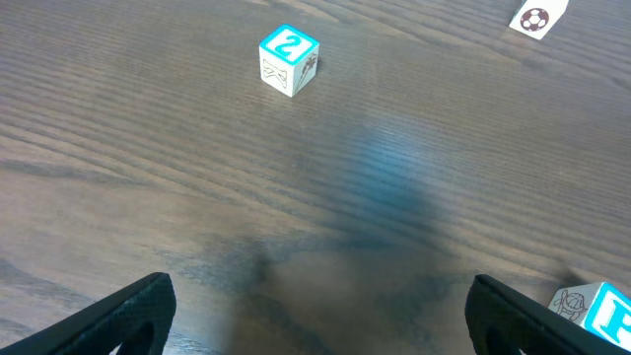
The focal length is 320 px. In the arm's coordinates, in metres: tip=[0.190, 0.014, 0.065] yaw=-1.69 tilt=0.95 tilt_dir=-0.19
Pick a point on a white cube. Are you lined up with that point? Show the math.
White cube: pixel (288, 49)
Where the gripper would land if it went straight down: (299, 315)
Error right in the image: about -0.015 m
Error up in the image: about 0.154 m
Image right, in the arm's axes = (cos(yaw), sin(yaw)) = (cos(-1.69), sin(-1.69)) = (-0.119, -0.993)
Image up, in the arm's axes = (-sin(yaw), cos(yaw)) = (0.993, -0.119)
Move = error right * image right + error up * image up = -0.015 * (-0.119, -0.993) + 0.154 * (0.993, -0.119) = (0.155, -0.003) m
Target = tip + move = (0.190, 0.014) + (0.155, -0.003) = (0.345, 0.011) m
Distance to move = sqrt(0.155^2 + (-0.003)^2) = 0.155 m
Lined up (within 0.02 m)? 0.155 >= 0.02, so no
